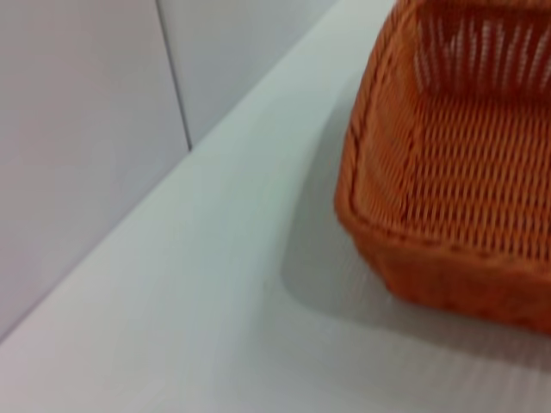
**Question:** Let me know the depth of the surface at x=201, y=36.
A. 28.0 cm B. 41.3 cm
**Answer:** B

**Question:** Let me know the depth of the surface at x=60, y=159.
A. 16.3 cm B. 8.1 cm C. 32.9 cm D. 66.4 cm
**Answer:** C

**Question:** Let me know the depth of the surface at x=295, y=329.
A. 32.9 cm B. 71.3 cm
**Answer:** A

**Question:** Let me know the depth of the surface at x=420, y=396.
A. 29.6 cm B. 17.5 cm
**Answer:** A

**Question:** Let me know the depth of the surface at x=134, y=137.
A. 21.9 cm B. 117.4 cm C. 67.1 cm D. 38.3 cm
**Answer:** D

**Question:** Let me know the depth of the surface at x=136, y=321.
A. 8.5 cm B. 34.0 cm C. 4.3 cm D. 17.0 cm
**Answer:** B

